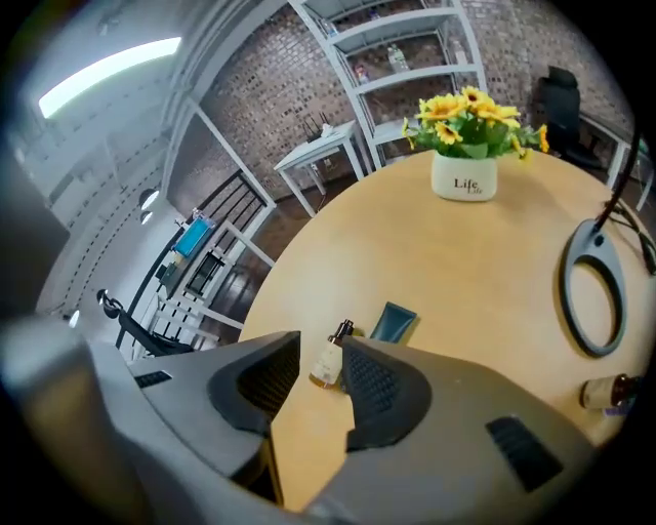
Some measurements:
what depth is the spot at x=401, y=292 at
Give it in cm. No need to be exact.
Maybe 19 cm.
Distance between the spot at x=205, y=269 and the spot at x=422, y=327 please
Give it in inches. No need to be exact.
110 in
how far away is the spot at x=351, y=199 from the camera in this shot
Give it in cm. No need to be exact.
38 cm or so.
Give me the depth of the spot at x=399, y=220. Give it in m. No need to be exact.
Roughly 0.26 m.
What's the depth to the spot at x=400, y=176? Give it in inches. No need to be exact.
It's 14 in away.
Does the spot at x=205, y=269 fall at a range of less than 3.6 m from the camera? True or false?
True
